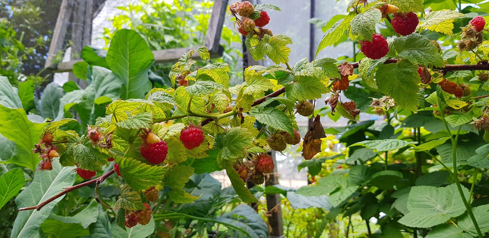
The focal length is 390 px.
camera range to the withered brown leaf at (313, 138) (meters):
0.349
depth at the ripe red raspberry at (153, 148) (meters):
0.285
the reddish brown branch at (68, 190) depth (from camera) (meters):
0.296
